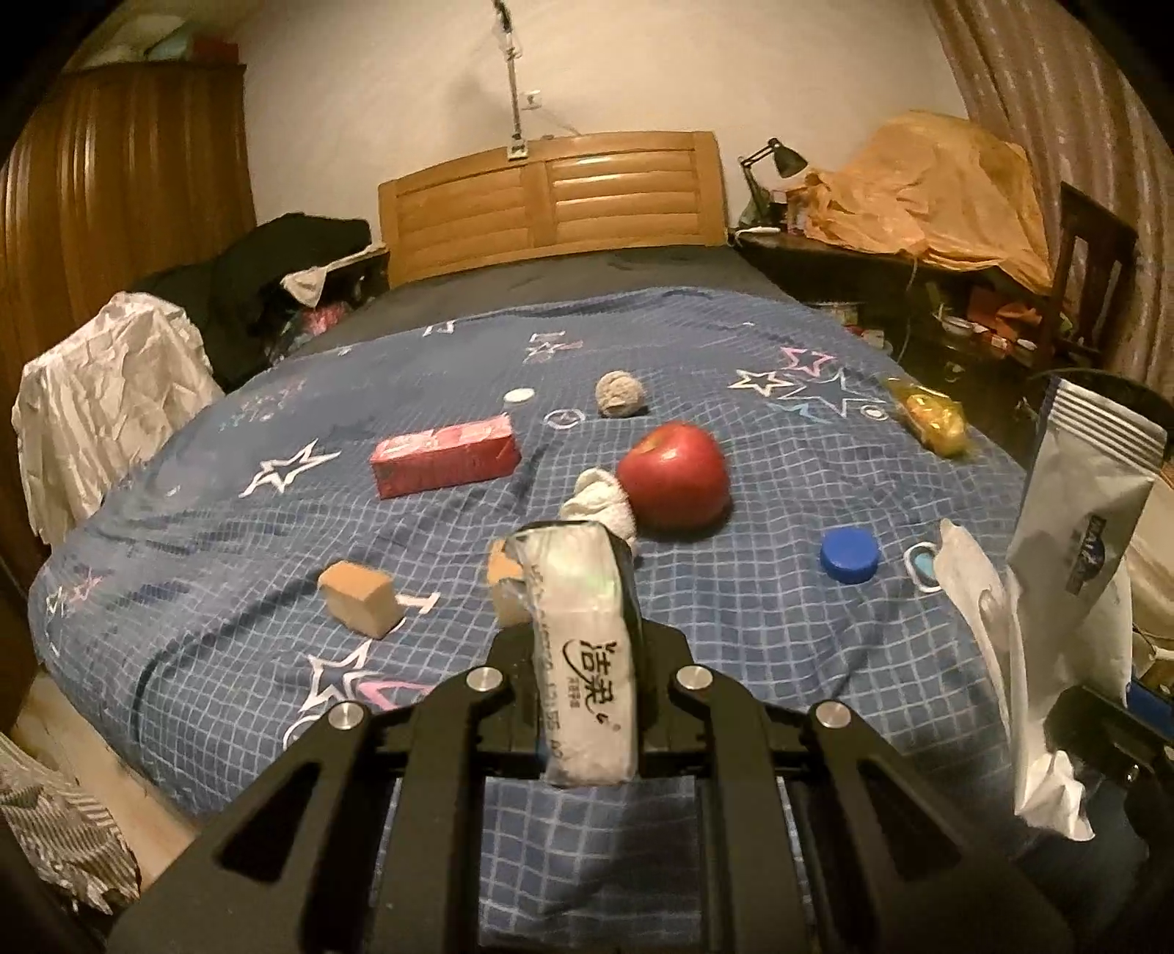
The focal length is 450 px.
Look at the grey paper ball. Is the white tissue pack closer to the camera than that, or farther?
Closer.
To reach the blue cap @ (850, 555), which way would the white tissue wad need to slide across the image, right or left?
Right.
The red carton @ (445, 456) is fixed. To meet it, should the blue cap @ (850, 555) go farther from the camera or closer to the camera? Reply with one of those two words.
Farther.
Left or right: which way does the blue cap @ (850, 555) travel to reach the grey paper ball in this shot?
Left.
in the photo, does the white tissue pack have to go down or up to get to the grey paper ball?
Up.
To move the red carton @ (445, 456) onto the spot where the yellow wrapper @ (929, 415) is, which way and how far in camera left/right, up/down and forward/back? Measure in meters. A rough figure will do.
0.44m to the right / 0.04m up / 0.05m back.
